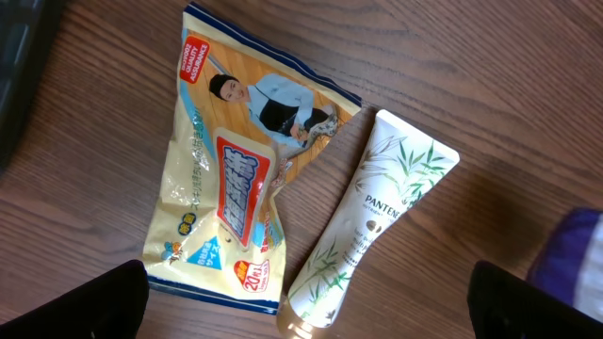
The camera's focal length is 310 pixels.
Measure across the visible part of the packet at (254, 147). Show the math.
Actual span ≈ 21.8 cm
Edge pixels: (223, 304), (274, 48)
Span in the image = √((274 − 223)² + (304 − 48)²) = 261 px
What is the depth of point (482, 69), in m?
0.257
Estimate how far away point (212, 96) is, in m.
0.201
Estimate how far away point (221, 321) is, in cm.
31.2
